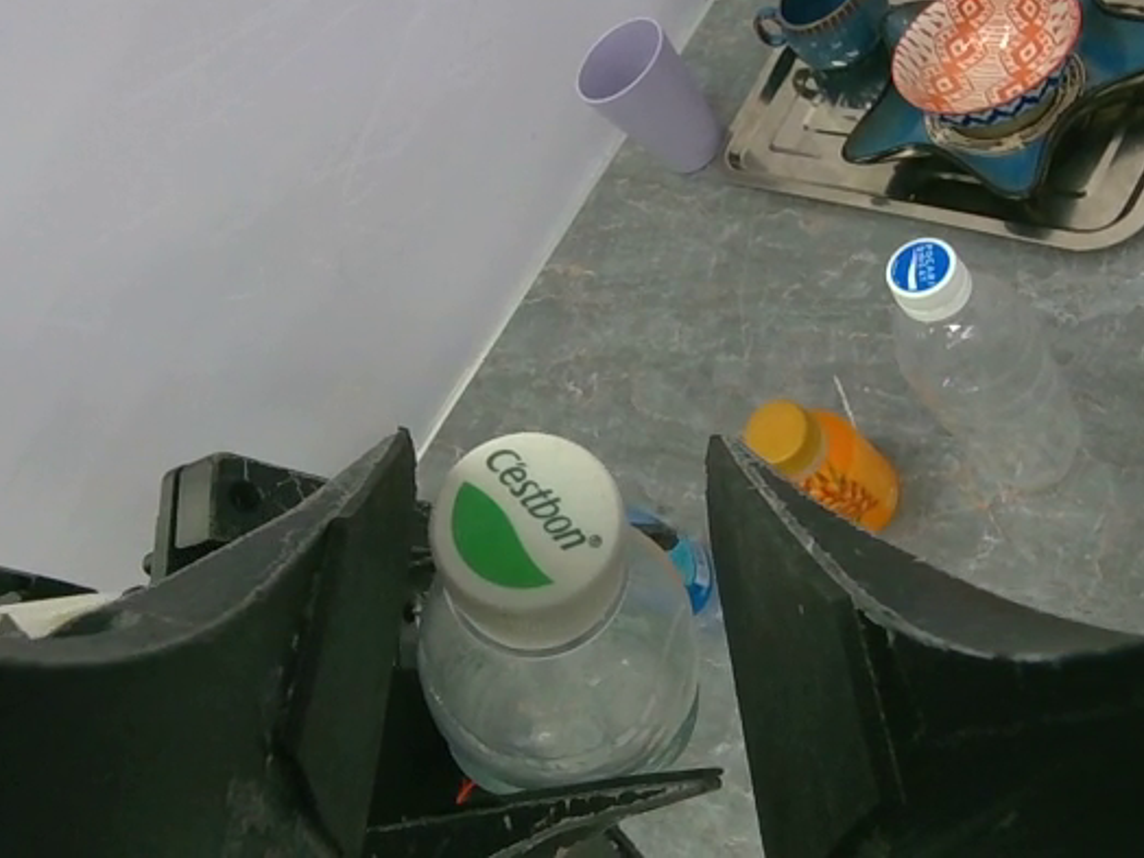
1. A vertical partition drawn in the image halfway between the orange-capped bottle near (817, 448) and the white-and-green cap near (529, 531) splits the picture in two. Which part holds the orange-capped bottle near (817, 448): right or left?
Right.
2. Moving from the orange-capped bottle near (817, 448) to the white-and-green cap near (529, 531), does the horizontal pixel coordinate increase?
No.
